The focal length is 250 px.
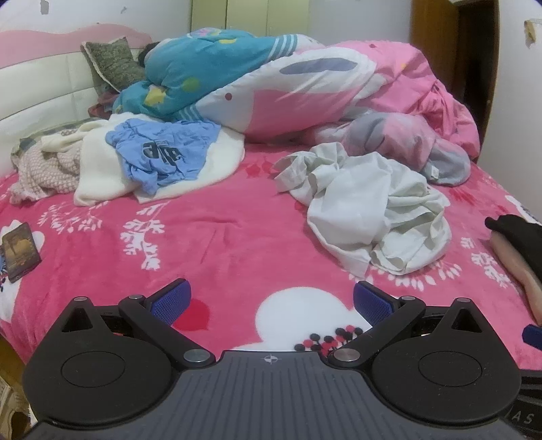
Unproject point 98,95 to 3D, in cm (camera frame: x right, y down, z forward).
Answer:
(-77.9, -57.0, 83.6)

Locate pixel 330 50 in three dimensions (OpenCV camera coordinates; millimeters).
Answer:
(171, -501, 602)

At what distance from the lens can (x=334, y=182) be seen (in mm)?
389

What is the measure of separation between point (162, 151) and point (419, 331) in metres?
0.519

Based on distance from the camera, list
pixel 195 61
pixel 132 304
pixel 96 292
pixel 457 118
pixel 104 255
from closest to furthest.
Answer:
pixel 132 304
pixel 96 292
pixel 104 255
pixel 195 61
pixel 457 118

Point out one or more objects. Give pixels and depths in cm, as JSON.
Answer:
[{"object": "pink floral blanket", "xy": [220, 237], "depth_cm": 35.3}]

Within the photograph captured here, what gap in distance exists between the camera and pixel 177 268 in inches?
11.50

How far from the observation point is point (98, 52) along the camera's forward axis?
0.718 m

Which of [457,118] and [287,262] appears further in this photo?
[457,118]

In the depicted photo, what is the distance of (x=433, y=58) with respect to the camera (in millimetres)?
1601

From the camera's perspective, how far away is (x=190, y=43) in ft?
1.849

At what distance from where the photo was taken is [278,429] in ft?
0.122

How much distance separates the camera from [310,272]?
306 mm

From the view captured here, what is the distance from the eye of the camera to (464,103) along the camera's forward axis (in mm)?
1856

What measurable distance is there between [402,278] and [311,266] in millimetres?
126

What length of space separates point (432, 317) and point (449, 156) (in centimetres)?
72.0

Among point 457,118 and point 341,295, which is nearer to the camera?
point 341,295

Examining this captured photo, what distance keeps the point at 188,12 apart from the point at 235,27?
0.479 m
